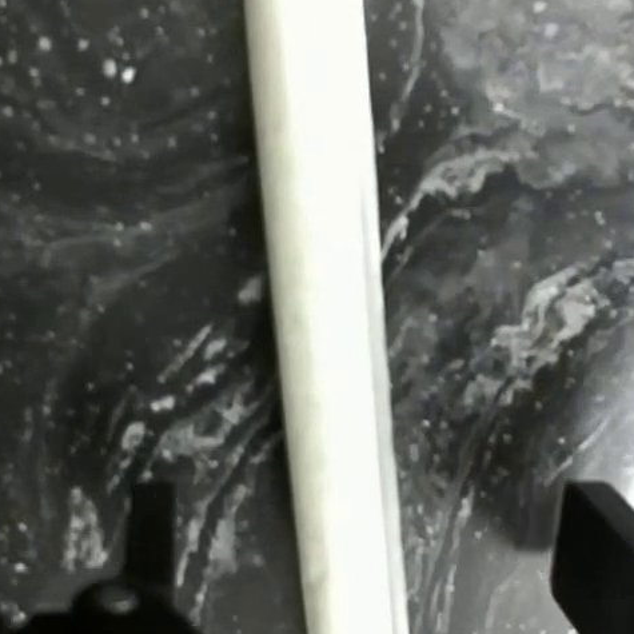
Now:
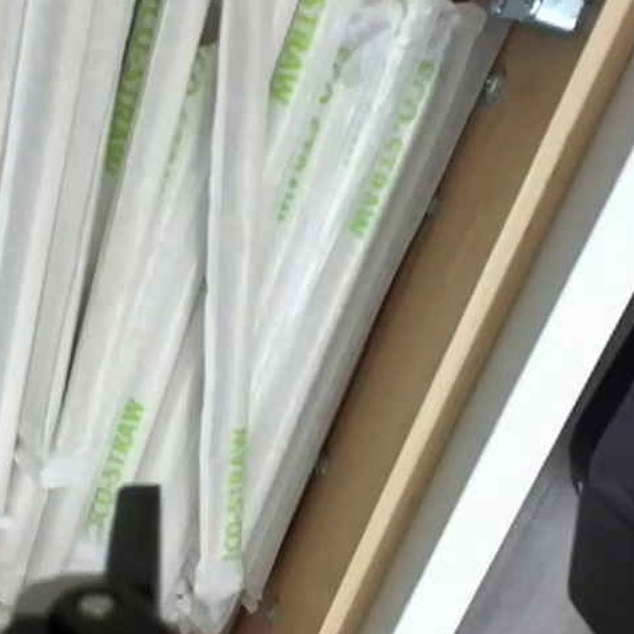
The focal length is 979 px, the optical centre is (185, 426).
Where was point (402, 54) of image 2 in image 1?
out of view
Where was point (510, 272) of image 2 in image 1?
out of view
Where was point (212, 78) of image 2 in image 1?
out of view
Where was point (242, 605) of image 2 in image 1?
out of view
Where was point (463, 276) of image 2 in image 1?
out of view
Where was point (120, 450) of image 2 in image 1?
out of view
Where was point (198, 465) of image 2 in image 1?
out of view
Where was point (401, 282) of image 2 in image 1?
out of view
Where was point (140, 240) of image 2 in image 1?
out of view
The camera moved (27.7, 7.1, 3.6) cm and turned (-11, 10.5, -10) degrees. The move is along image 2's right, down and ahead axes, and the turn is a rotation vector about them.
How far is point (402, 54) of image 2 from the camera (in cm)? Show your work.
In image 1: out of view, so can't triangulate
Depth ≈ 29.7 cm
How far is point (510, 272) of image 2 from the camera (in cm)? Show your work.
In image 1: out of view, so can't triangulate
Depth ≈ 27.3 cm
